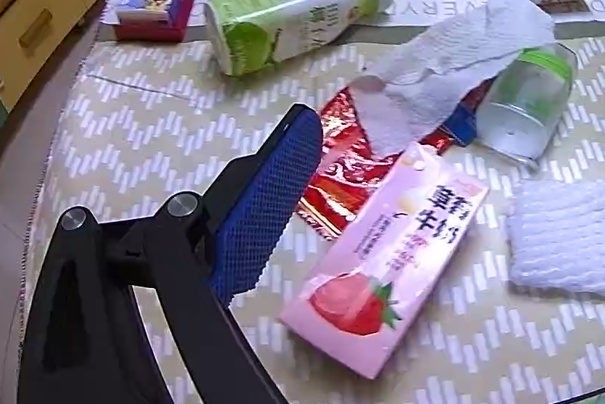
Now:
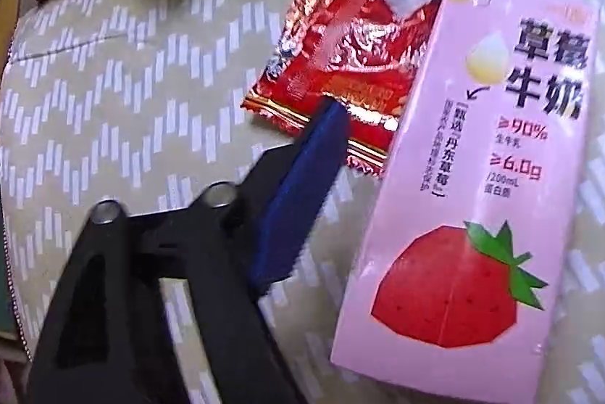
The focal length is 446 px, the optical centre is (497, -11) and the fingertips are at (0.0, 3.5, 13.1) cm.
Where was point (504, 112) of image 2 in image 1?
[410, 230]
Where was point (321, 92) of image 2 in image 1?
[315, 186]
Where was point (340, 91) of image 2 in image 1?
[326, 190]
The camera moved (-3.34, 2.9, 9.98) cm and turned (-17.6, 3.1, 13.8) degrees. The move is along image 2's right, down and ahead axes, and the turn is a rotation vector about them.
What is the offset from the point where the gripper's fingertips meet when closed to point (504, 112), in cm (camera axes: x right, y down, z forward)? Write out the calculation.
In image 1: (410, 230)
Lens distortion: too large to triangulate
Depth: about 11.6 cm
Right of the camera = (x - centre x) * depth / focal length = (504 - 497) * 11.6 / 446 = 0.2 cm
Down from the camera = (y - centre y) * depth / focal length = (112 - (-11)) * 11.6 / 446 = 3.2 cm
Offset = (right, down, depth) - fingertips = (0.2, 3.2, 11.6) - (0.0, 3.5, 13.1) = (0.2, -0.3, -1.5) cm
Between the fingers? yes
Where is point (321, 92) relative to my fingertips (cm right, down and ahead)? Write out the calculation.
In image 1: (315, 186)
Lens distortion: too large to triangulate
Depth: about 14.9 cm
Right of the camera: about -6.3 cm
Down from the camera: about 3.7 cm
Offset = (right, down, depth) - fingertips = (-6.3, 3.7, 14.9) - (0.0, 3.5, 13.1) = (-6.3, 0.2, 1.8) cm
Between the fingers? no
